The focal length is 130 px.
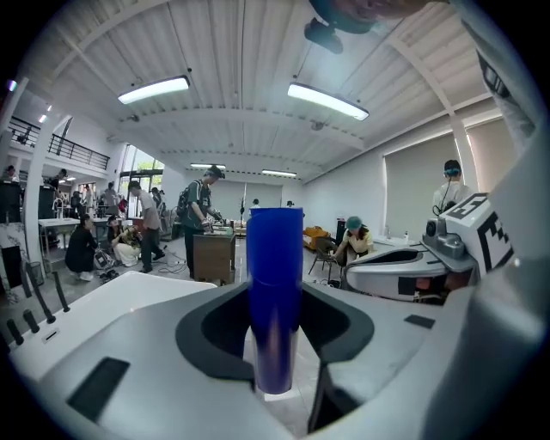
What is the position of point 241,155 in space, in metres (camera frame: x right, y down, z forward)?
(-1.066, -2.102, 3.979)

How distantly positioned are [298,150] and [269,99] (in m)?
1.96

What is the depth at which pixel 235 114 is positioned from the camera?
191.9cm

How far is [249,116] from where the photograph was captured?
77.56 inches

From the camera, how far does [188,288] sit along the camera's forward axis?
0.70 m

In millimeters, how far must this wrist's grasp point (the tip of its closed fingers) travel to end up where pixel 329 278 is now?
2283

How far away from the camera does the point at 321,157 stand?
3.73 metres

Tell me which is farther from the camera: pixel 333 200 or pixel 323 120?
pixel 333 200

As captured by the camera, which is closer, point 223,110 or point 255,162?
point 223,110

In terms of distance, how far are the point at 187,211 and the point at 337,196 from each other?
13.070 ft

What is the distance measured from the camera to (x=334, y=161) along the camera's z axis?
3696 mm

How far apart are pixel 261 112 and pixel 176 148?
9.833 feet

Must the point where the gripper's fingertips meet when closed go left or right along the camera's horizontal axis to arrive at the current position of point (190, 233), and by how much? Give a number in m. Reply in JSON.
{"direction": "left", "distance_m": 1.185}

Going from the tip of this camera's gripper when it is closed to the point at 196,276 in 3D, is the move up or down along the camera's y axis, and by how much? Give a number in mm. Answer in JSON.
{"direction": "down", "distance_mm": 689}

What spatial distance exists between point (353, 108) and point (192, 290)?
2632 millimetres

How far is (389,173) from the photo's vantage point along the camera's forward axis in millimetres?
2199

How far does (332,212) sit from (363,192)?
1.36m

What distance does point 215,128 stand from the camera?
245.5cm

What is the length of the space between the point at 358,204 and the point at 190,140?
4.79 m

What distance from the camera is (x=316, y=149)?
3.23 metres

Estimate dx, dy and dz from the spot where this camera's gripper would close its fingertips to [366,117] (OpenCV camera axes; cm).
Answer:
(136.3, -157.3, 127.4)

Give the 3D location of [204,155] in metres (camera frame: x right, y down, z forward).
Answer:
(-2.325, -2.140, 3.753)

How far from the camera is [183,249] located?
3015mm

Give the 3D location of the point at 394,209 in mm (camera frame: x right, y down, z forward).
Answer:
(2476, -209, 2096)

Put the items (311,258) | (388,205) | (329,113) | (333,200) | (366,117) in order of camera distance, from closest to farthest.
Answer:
(366,117)
(329,113)
(388,205)
(311,258)
(333,200)

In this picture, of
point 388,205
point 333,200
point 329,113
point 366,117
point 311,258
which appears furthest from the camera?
point 333,200
